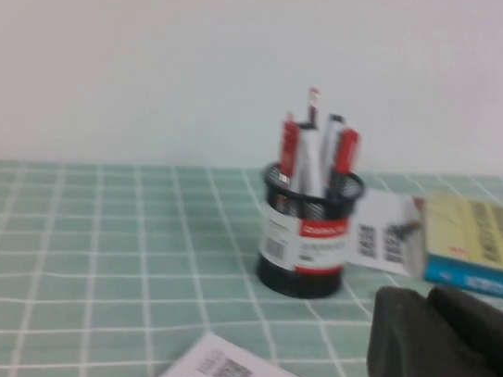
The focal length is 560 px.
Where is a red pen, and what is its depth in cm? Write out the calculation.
Pixel: (346, 149)
Edge pixels: (335, 198), (351, 129)
Apparent span = sqrt((351 - 335)**2 + (198 - 129)**2) = 71 px
Physical span ~ 6.4 cm
Distance from the camera = focal length * physical span / apparent span = 560 * 6.4 / 71 = 50.5 cm
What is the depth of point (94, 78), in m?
0.714
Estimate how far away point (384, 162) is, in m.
0.801
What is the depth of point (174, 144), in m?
0.766
